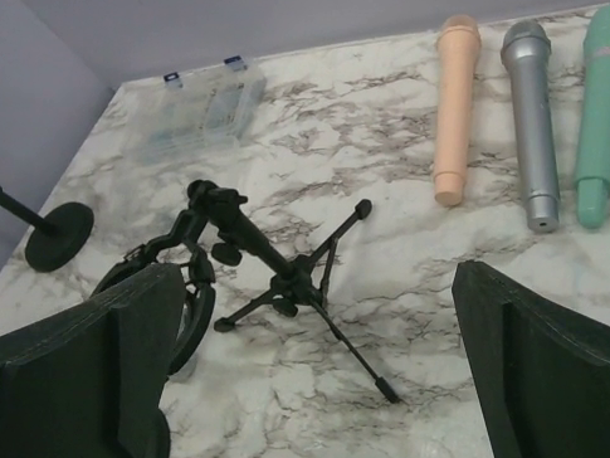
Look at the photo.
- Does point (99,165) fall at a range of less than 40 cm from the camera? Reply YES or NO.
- NO.
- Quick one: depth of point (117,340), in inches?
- 4.3 in.
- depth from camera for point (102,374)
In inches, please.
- 4.0 in.
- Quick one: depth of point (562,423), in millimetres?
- 78 mm.
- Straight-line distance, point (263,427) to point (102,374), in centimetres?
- 35.9 cm.
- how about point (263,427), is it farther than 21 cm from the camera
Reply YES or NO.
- YES.
